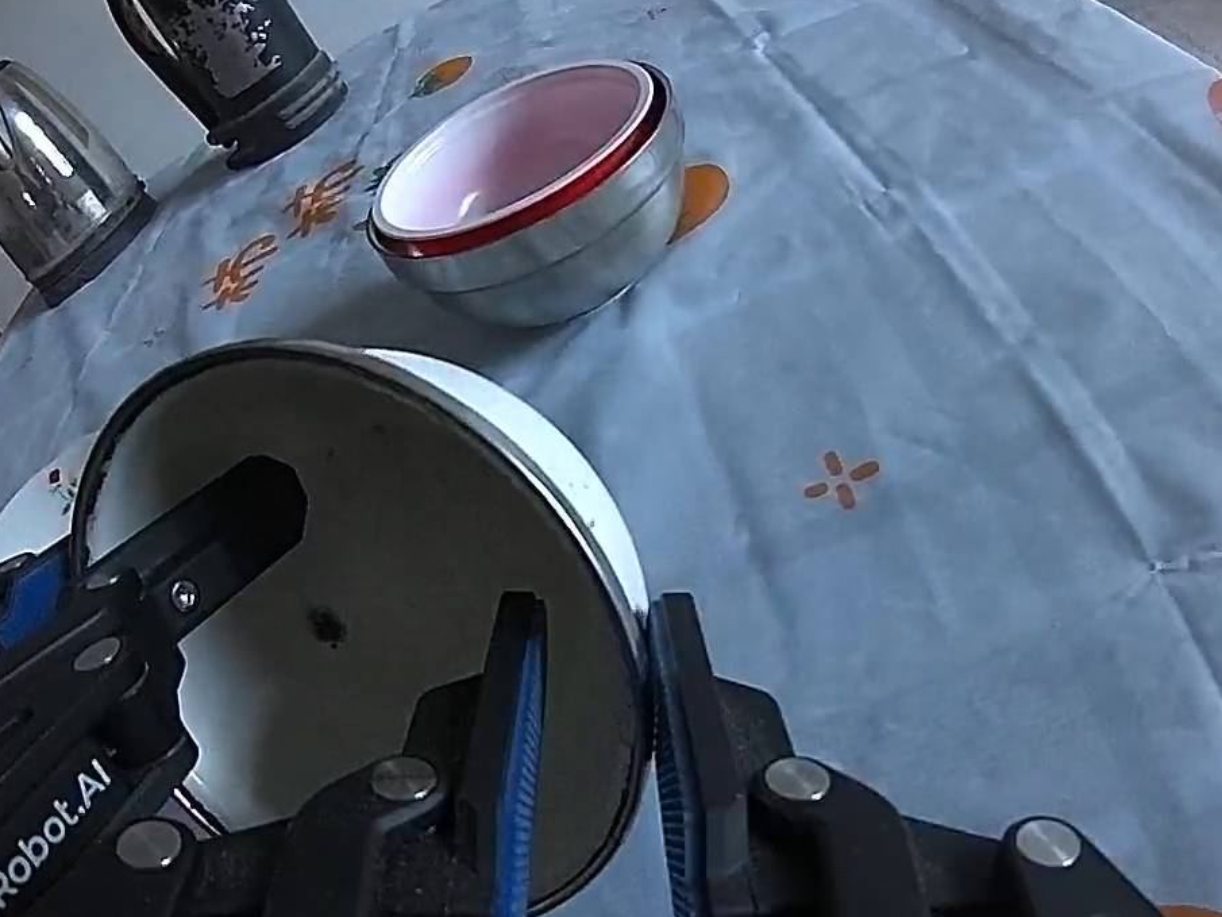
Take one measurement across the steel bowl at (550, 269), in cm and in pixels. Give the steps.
Real span ≈ 10.3 cm
Edge pixels: (428, 294), (683, 150)
Apparent span = √((683 - 428)² + (294 - 150)²) = 293 px
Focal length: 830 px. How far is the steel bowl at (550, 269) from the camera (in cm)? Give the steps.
Distance = focal length × real span / apparent span = 830 × 10.3 / 293 = 29.2 cm
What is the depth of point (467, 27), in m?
0.682
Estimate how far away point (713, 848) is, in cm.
7.1
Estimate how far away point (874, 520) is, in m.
0.208
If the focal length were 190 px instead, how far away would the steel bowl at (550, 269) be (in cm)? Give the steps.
Distance = focal length × real span / apparent span = 190 × 10.3 / 293 = 6.7 cm
